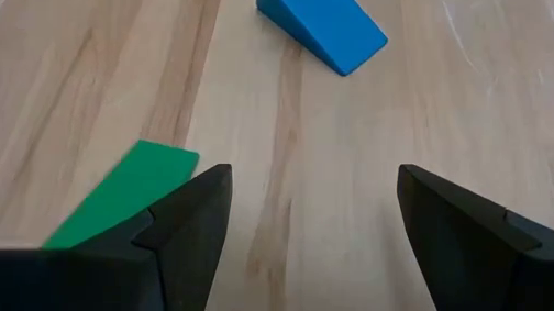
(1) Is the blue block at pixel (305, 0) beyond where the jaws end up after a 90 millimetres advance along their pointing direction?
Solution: no
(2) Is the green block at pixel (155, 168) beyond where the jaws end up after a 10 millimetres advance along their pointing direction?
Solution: yes
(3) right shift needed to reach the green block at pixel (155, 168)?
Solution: no
